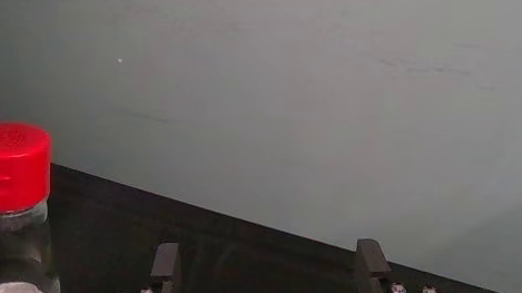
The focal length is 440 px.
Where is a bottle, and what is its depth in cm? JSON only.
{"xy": [5, 237], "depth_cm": 16.1}
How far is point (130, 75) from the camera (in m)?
0.761
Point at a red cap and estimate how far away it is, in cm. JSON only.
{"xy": [5, 155], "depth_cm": 14.7}
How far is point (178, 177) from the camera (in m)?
0.798
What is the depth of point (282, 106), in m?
0.719
